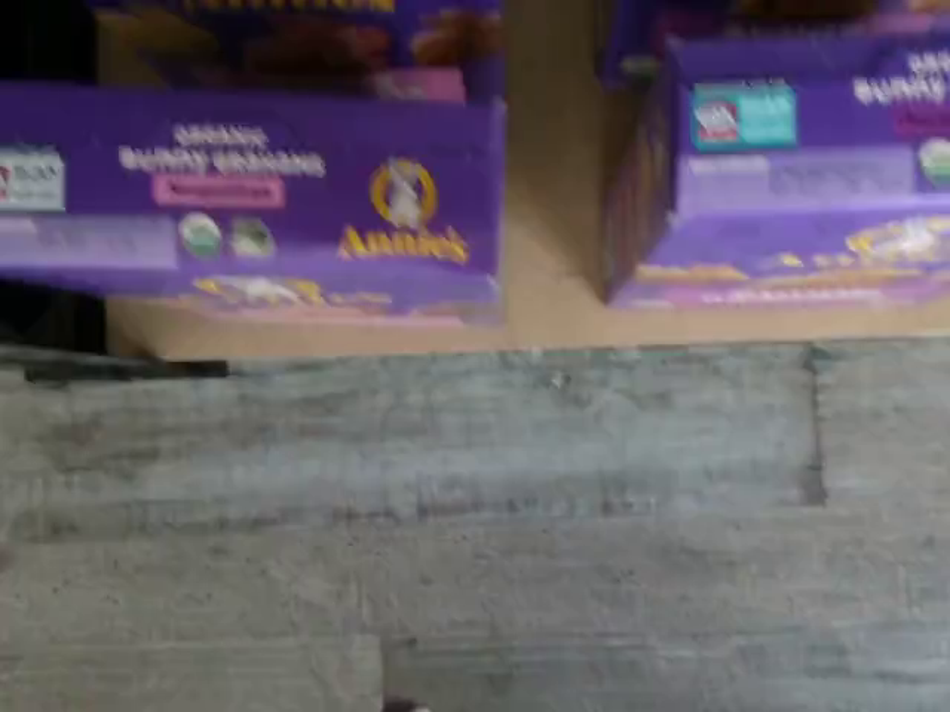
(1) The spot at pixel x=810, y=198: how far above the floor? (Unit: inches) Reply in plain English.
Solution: Its height is 10.7 in.
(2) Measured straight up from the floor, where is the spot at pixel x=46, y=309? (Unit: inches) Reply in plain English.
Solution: It's 4.8 in up.
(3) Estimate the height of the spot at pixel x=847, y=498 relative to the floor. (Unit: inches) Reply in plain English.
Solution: It's 0.0 in up.
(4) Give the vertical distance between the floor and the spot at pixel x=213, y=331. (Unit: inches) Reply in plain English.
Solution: It's 2.9 in up.
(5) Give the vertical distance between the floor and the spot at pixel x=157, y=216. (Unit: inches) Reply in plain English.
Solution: It's 10.8 in up.
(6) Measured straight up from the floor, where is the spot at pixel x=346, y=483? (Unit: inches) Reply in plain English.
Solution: Its height is 0.0 in.
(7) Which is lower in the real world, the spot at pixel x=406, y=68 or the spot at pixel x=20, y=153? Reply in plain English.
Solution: The spot at pixel x=406, y=68 is lower.
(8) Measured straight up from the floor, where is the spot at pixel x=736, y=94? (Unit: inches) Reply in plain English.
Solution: Its height is 10.8 in.
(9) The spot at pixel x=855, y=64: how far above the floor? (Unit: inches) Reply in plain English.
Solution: Its height is 10.7 in.
